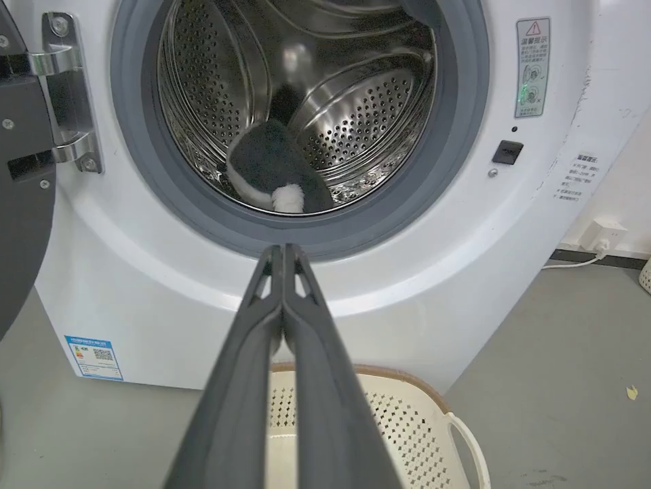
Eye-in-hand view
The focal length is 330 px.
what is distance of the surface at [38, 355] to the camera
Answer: Approximately 52.8 centimetres.
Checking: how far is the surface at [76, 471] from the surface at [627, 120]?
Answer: About 75.5 centimetres apart.
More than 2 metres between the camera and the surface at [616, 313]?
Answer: no
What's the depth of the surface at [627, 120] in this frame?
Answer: About 29.9 centimetres from the camera.
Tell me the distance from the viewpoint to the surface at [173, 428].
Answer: It's about 50.2 centimetres away.
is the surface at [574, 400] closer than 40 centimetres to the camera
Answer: no
